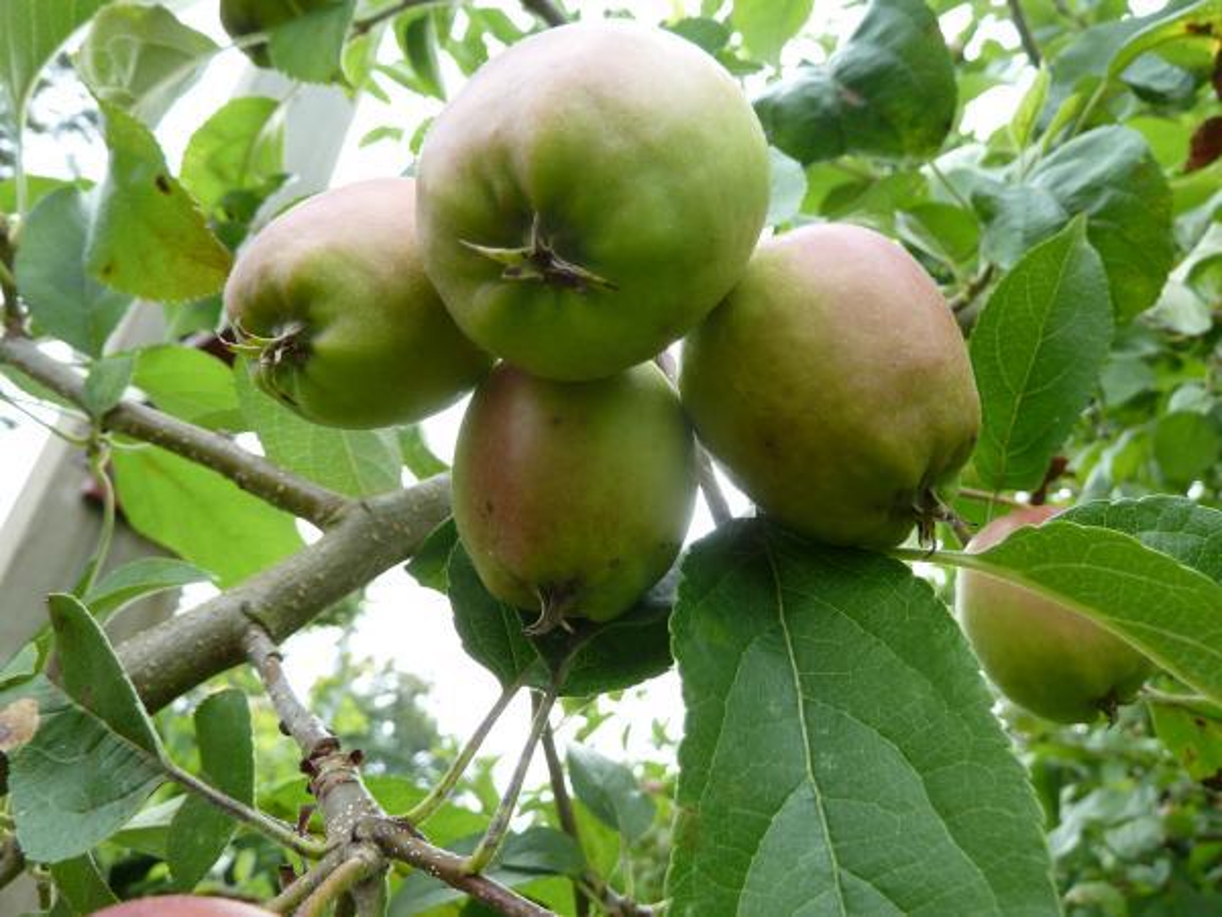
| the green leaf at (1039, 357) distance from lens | 437 millimeters. |
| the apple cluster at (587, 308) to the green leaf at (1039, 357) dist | 143 millimeters. |
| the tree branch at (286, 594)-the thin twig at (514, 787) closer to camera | The thin twig. |
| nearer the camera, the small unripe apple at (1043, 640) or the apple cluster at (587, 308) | The apple cluster. |
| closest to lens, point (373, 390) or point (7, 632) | Point (373, 390). |
